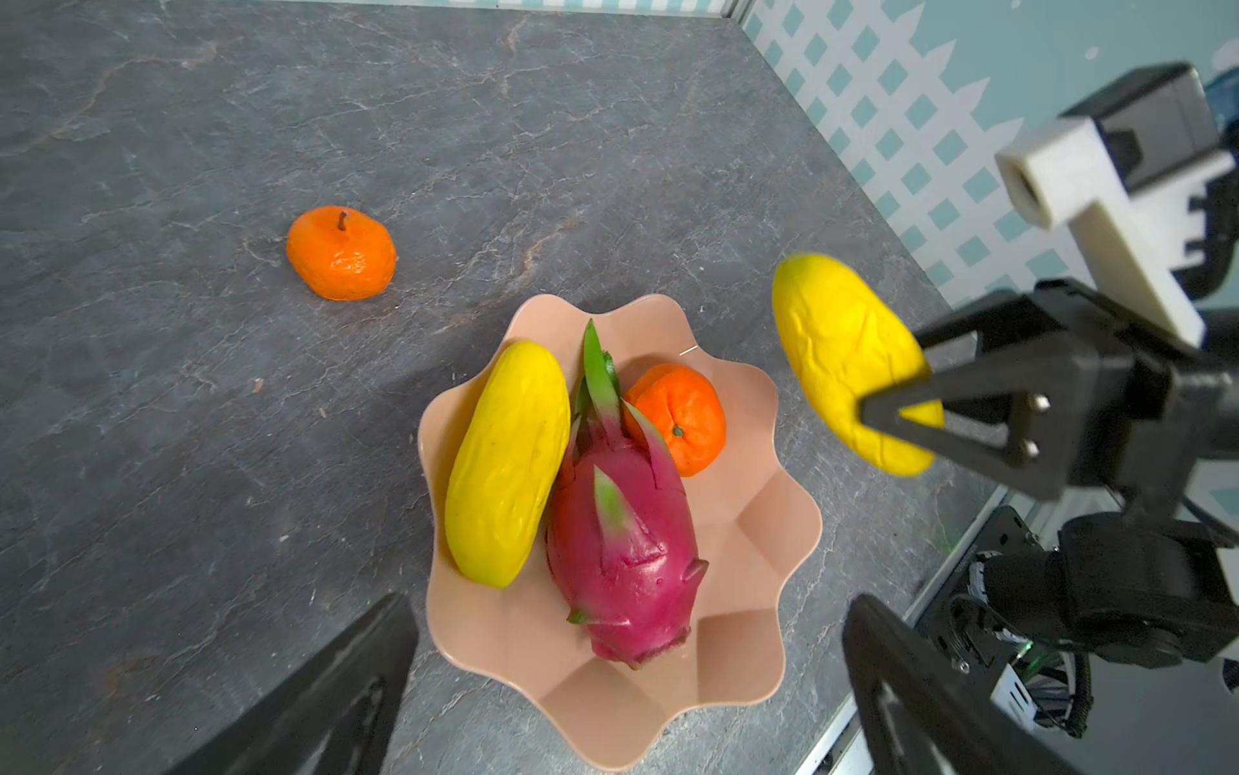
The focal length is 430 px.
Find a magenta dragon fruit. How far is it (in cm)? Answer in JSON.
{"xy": [621, 539], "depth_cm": 21.3}
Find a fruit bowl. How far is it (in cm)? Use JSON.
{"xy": [501, 633], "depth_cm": 22.0}
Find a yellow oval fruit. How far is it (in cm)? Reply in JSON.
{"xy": [854, 351], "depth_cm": 19.9}
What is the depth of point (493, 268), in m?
0.358
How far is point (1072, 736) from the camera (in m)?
0.372
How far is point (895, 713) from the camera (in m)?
0.080
